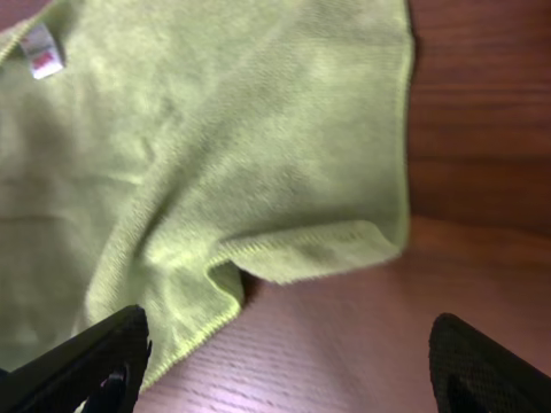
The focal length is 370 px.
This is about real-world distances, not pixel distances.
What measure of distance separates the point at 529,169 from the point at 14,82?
1.092 feet

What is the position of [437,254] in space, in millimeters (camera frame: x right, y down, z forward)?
(76, 22, 172)

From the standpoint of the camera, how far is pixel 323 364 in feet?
0.588

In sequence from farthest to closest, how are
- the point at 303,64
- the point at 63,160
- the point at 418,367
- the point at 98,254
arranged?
1. the point at 63,160
2. the point at 98,254
3. the point at 303,64
4. the point at 418,367

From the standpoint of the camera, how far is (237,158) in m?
0.200

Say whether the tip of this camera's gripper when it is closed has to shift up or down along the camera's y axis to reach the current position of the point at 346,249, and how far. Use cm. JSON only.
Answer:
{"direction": "up", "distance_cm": 1.8}

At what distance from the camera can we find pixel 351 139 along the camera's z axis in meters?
0.189

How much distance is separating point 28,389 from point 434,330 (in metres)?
0.086

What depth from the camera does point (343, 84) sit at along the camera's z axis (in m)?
0.187

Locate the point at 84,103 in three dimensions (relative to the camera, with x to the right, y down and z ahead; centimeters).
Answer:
(-12.8, -6.9, 25.2)

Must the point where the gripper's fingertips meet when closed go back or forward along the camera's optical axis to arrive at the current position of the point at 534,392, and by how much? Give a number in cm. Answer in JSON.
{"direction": "back", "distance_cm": 3.7}

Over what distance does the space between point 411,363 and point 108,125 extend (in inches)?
8.72

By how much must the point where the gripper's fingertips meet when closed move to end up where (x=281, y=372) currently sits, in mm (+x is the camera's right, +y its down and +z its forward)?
(0, 48, 90)

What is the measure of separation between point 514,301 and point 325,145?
11.3cm

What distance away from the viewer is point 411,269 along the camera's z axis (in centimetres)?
17.4

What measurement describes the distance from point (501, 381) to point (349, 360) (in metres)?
0.119

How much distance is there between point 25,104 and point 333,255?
0.831 feet

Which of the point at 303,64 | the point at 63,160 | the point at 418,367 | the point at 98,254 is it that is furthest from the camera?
the point at 63,160

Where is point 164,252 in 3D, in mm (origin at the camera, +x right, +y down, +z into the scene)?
(-57, 24, 194)

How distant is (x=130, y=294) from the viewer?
0.672ft

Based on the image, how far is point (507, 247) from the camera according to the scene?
0.163 m

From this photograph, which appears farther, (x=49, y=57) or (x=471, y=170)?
(x=49, y=57)

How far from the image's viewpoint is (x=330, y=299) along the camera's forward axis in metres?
0.184

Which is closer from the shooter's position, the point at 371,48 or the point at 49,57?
the point at 371,48

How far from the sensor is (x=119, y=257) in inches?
7.33

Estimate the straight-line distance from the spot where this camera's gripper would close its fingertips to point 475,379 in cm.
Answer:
4.3

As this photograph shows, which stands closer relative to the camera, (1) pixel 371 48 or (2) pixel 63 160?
(1) pixel 371 48
